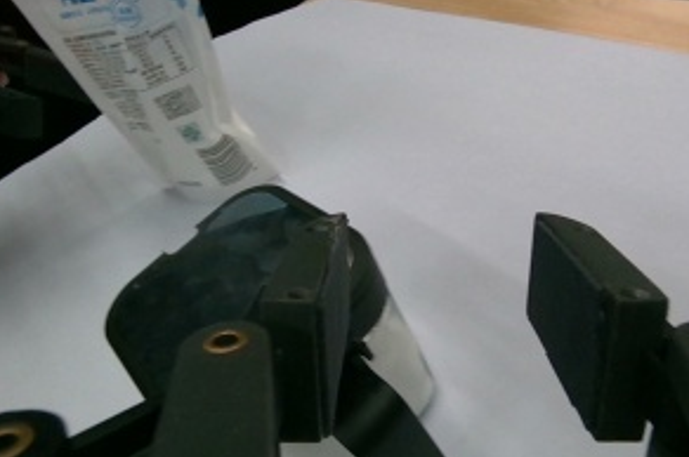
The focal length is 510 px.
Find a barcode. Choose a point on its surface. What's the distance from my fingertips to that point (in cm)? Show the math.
Where the fingertips would meet: pixel (440, 258), depth: about 11.2 cm
Barcode: pixel (230, 163), depth: about 31.7 cm
Forward = object depth - fingertip depth = 31.7 - 11.2 = 20.5 cm
Right of the fingertips: about -11.4 cm
Down from the fingertips: about -4.6 cm
Distance = sqrt(forward^2 + right^2 + down^2) = sqrt(20.5^2 + (-11.4)^2 + (-4.6)^2) = 23.9 cm
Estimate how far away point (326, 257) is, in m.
0.09
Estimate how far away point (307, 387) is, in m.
0.07
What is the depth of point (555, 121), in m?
0.29
